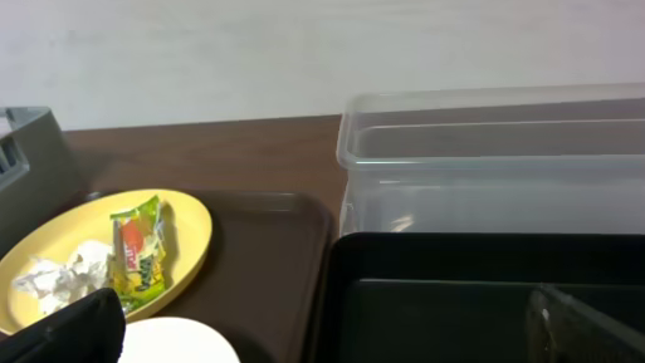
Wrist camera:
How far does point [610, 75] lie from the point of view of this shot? Roughly 56.1cm.
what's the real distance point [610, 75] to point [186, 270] ~59.8cm
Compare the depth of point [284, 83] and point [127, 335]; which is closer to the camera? Point [127, 335] sits closer.
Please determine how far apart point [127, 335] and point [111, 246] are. Best guess: 14.0cm.
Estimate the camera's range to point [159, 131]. Roughly 62.3cm from the viewpoint.
